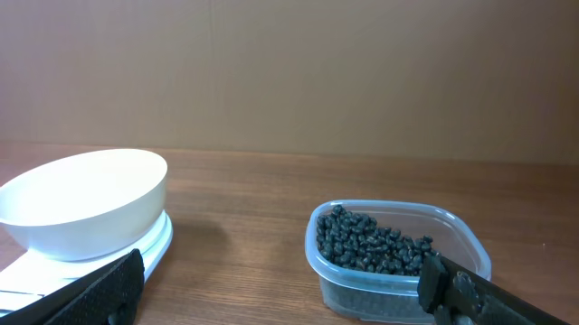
tcp to the white bowl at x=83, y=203 along the approach axis, how far
1: 24.4 centimetres
2: 11.6 centimetres
3: 16.9 centimetres
1: 24.4 centimetres
what sideways move puts the gripper in line with the white bowl?
1: 26.3 centimetres left
2: 26.3 centimetres right
1: 26.3 centimetres left
